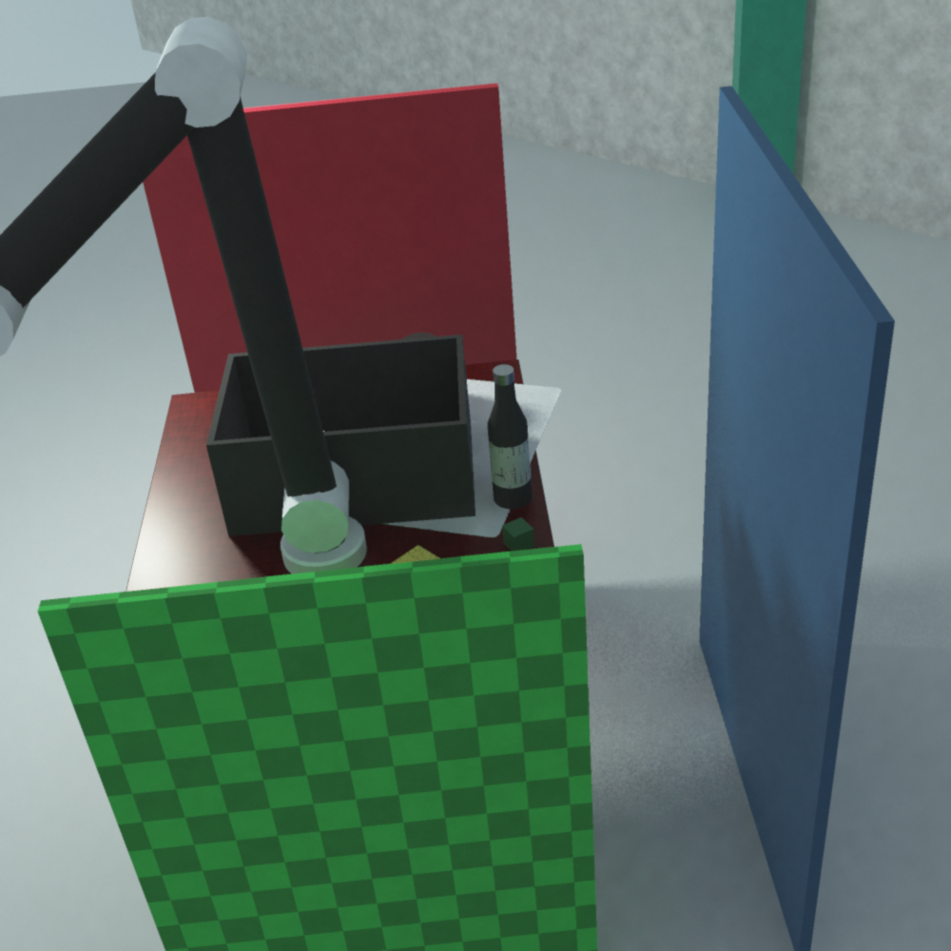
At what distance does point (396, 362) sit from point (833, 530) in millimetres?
763

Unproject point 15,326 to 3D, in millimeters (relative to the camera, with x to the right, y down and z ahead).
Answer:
(-514, -167, 1419)

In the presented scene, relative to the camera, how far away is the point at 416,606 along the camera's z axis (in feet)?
5.057

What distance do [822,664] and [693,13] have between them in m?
3.198

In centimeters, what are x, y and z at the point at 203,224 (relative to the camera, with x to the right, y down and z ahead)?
(-50.3, -46.3, 234.2)

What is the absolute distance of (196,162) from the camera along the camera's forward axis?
1.503 metres

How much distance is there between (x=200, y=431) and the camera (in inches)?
86.16

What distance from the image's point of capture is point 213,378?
8.311ft

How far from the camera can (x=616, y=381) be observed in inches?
143.17

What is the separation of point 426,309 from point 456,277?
0.091m

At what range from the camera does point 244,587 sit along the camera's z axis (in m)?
1.511

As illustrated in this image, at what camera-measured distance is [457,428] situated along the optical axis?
72.42 inches

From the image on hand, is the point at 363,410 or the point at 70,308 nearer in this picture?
the point at 363,410

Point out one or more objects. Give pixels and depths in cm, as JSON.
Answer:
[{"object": "block", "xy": [518, 535], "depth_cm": 183.9}]

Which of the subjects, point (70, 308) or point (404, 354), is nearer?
point (404, 354)

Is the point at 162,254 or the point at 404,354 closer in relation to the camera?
the point at 404,354

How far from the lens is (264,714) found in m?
1.632

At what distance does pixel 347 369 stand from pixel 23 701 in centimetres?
124.7
